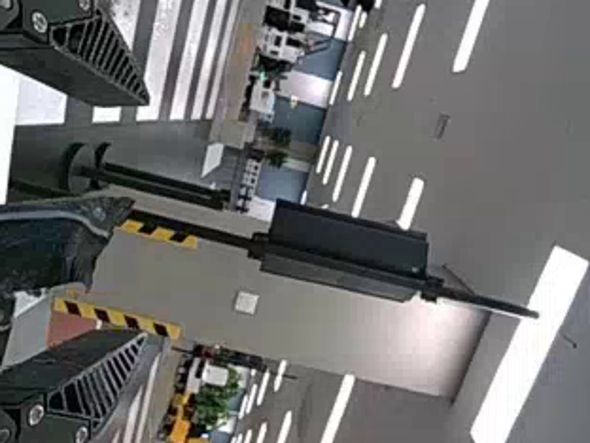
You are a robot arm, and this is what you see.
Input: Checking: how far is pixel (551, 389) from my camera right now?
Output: Roughly 1930 mm.
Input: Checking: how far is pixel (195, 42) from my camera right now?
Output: Roughly 3892 mm.
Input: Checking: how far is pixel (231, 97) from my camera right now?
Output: Roughly 6085 mm.
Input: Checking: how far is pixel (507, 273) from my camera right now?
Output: Roughly 2460 mm.
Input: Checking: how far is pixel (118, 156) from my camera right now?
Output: Roughly 2752 mm.
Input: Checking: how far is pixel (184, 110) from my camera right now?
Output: Roughly 4117 mm.
